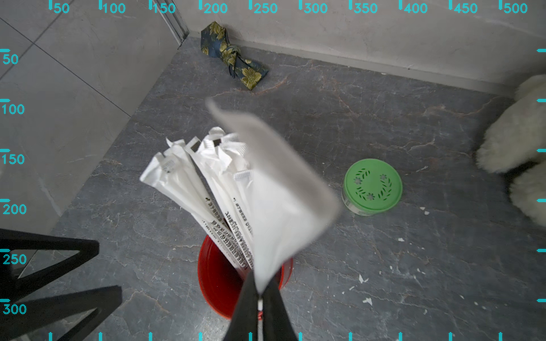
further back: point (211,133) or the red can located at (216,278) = red can located at (216,278)
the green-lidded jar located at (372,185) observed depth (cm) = 24.9
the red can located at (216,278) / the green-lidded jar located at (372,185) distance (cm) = 22.4
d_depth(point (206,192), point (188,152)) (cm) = 2.6
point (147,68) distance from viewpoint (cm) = 54.5
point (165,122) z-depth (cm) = 44.9
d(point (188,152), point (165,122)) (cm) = 36.4
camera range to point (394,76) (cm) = 34.3
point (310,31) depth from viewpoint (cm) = 38.9
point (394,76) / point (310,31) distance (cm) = 18.3
